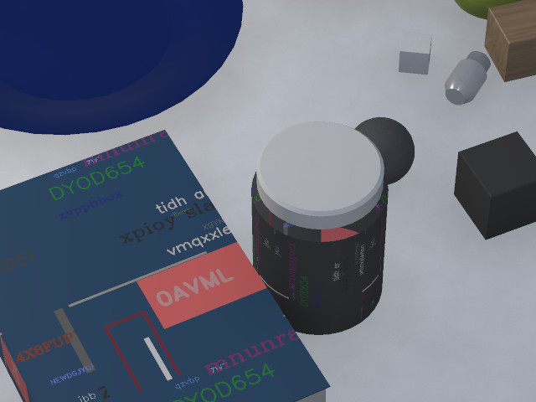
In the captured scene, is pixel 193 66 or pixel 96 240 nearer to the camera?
pixel 96 240

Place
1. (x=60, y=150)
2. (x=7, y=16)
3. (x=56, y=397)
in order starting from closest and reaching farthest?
(x=56, y=397), (x=60, y=150), (x=7, y=16)

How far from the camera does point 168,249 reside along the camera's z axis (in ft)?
3.52

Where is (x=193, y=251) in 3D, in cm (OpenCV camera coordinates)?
(-4.4, 3.0, 107.1)

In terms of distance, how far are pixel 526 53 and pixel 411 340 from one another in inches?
9.14

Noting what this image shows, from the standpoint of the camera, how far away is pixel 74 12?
125.1 centimetres

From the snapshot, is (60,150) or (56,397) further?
(60,150)

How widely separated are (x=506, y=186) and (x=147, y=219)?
0.706ft

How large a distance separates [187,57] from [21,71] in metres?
0.11

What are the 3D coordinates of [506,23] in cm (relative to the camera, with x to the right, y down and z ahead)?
(15.6, -11.6, 119.5)

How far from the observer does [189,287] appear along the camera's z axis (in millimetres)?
1053

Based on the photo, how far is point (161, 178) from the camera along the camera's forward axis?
1.11m

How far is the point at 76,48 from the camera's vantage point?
1228 mm

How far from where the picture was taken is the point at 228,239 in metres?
1.08

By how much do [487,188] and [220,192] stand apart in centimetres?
17.0

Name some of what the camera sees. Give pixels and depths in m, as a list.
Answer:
- plug (467, 78): 1.183 m

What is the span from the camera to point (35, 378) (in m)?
1.01

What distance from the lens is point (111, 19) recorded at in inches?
49.06
